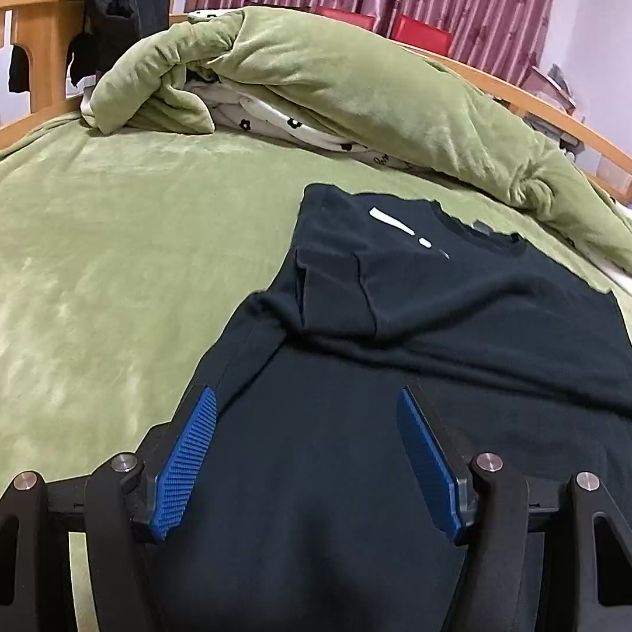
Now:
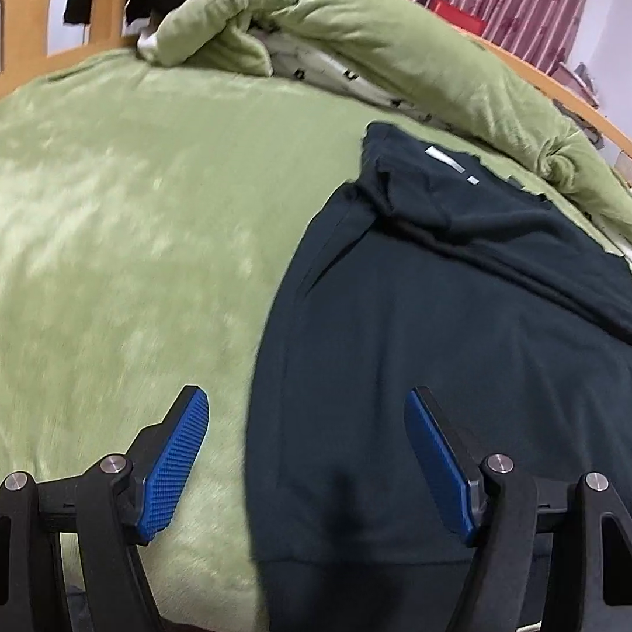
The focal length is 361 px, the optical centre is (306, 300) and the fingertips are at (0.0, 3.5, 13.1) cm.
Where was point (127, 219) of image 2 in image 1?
[30, 364]
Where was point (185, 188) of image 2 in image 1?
[88, 315]
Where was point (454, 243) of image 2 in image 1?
[387, 347]
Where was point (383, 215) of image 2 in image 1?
[294, 330]
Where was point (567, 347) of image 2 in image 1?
[529, 452]
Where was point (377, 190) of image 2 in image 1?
[292, 295]
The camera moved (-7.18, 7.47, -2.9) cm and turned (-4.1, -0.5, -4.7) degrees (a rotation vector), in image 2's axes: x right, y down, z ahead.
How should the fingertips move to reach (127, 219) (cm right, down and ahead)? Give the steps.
Same point in image 1: (30, 364)
Lens distortion: too large to triangulate
Depth by eye ≈ 23.8 cm
Right of the camera ≈ -13.2 cm
Down from the camera ≈ -6.0 cm
From the fingertips = (right, down, depth) - fingertips = (-13.2, -6.0, 23.8) - (0.0, 3.5, 13.1) = (-13.2, -9.5, 10.7) cm
Is that point where the fingertips would close? no
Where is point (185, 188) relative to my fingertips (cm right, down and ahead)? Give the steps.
Same point in image 1: (88, 315)
Lens distortion: too large to triangulate
Depth by eye ≈ 28.5 cm
Right of the camera ≈ -10.3 cm
Down from the camera ≈ -9.6 cm
From the fingertips = (right, down, depth) - fingertips = (-10.3, -9.6, 28.5) - (0.0, 3.5, 13.1) = (-10.3, -13.1, 15.4) cm
Is that point where the fingertips would close? no
